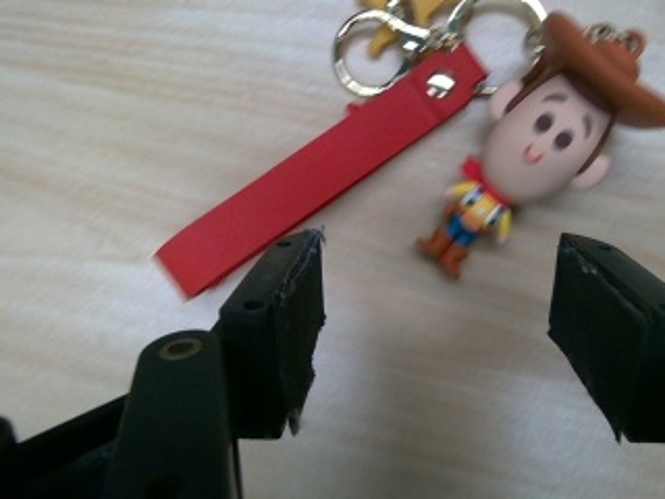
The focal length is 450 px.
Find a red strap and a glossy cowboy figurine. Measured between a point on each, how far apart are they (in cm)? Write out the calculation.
Red strap: at (389, 121), depth ≈ 12.9 cm
Glossy cowboy figurine: at (580, 94), depth ≈ 10.8 cm
Difference in the image plane ≈ 4.6 cm
Depth difference = 12.9 − 10.8 = 2.1 cm
Distance = √(difference in the image plane² + depth difference²) = √(4.6² + 2.1²) = 5.1 cm
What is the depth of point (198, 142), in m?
0.138
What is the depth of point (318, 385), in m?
0.140
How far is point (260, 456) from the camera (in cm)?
14.1
